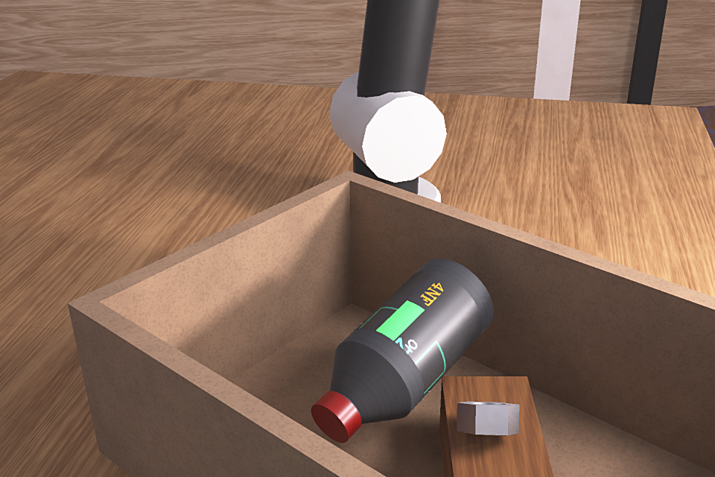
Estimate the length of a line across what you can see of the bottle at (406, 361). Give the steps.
Physical size ≈ 6.0 cm
Edge pixels: (365, 320), (432, 387)
Apparent size = √((432 − 365)² + (387 − 320)²) = 95 px
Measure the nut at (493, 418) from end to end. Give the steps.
Physical size ≈ 3.6 cm
Edge pixels: (457, 417), (518, 419)
Apparent size = √((518 − 457)² + (419 − 417)²) = 61 px
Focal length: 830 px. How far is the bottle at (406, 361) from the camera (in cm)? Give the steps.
Depth = focal length × physical size ÷ apparent size = 830 × 6.0 ÷ 95 = 52.4 cm
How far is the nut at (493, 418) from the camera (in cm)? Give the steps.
Depth = focal length × physical size ÷ apparent size = 830 × 3.6 ÷ 61 = 49.0 cm
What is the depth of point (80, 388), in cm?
62.7
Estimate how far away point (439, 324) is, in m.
0.534
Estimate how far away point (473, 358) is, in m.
0.646
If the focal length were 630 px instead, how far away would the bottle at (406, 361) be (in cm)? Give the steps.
Depth = focal length × physical size ÷ apparent size = 630 × 6.0 ÷ 95 = 39.8 cm
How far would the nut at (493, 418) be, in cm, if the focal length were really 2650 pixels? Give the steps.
Depth = focal length × physical size ÷ apparent size = 2650 × 3.6 ÷ 61 = 156.4 cm
